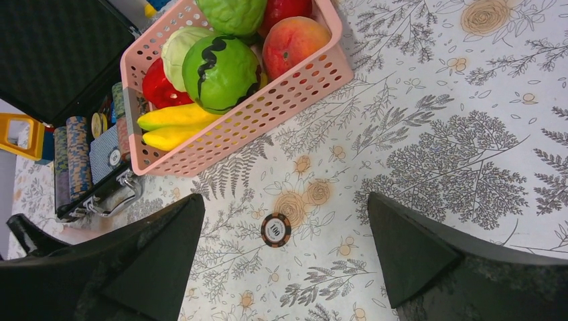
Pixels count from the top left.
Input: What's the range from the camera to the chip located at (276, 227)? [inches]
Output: It's roughly 13.3 inches from the lens.
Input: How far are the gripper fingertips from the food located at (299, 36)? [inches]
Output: Something like 7.9 inches.
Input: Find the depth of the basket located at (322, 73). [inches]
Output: About 11.7 inches.
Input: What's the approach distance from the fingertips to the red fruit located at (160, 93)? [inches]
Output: Looks like 10.1 inches.
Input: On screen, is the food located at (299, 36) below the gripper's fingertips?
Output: No.
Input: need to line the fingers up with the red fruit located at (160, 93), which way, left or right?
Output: Left.
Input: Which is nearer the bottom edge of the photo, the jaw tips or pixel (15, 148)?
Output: The jaw tips are nearer the bottom of the photo than pixel (15, 148).
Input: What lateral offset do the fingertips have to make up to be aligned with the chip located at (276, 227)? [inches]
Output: From here, 0.4 inches to the left.
